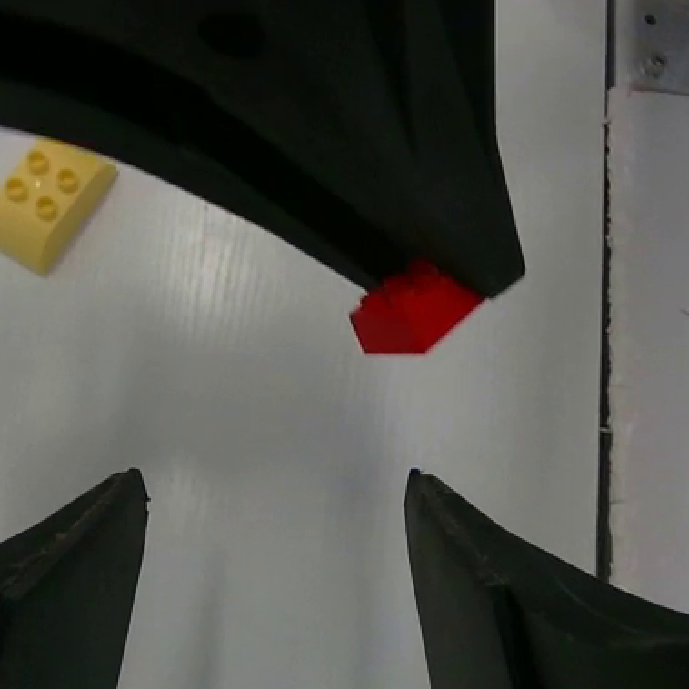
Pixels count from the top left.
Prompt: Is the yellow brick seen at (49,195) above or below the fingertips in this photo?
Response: The yellow brick seen at (49,195) appears above the fingertips in the photo.

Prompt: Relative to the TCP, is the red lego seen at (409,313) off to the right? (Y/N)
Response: Y.

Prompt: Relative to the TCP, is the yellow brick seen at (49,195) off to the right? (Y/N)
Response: N.

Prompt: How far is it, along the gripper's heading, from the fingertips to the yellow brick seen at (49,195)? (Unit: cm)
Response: Roughly 19.4 cm.

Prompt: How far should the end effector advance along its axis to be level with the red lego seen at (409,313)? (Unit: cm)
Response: Around 1.6 cm to go.

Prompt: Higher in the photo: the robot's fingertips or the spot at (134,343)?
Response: The spot at (134,343) is higher in the photo.

